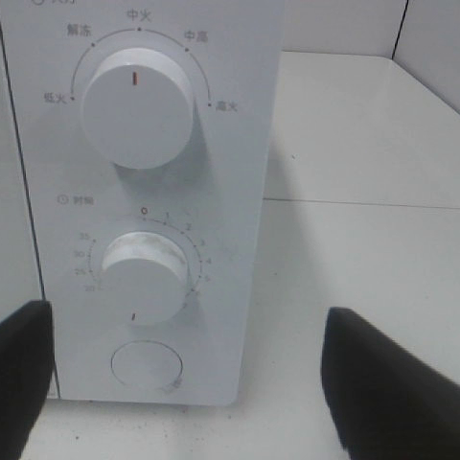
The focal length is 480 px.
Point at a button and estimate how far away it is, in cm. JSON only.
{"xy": [146, 366], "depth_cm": 23.4}
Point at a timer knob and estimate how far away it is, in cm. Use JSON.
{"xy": [147, 273], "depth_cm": 18.5}
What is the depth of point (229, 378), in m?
0.240
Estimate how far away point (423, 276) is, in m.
0.379
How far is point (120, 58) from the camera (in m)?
0.152
